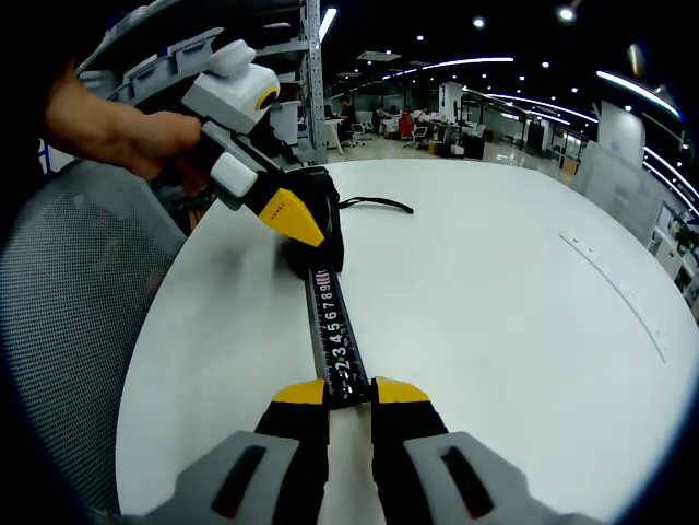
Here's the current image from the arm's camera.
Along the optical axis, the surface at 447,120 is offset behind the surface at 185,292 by 149.4 inches.
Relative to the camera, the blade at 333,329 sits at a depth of 5.6 inches.
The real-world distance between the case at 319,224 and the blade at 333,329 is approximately 3.4 inches.
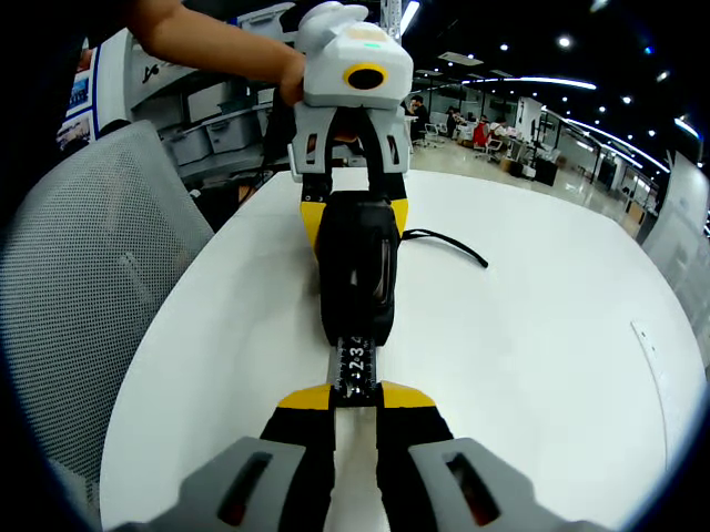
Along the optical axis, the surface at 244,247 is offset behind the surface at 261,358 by 4.0 inches.
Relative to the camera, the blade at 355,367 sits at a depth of 4.9 inches.
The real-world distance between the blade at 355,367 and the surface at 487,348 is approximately 4.0 inches.
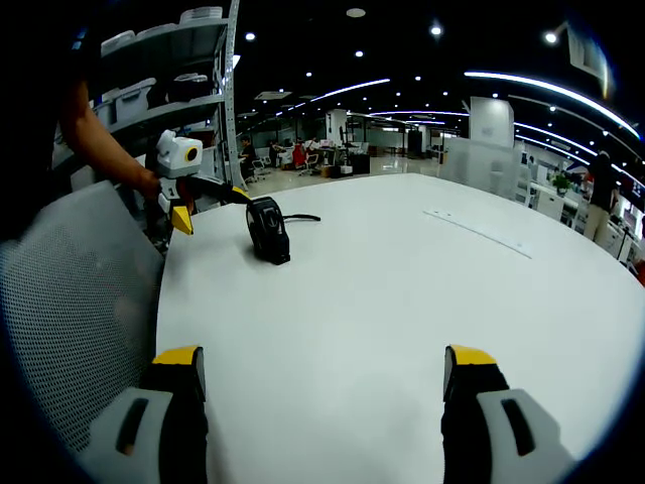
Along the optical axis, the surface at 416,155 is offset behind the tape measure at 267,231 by 198.7 inches.
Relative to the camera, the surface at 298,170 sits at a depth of 206.3 inches.
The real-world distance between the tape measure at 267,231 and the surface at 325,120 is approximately 250.1 inches.
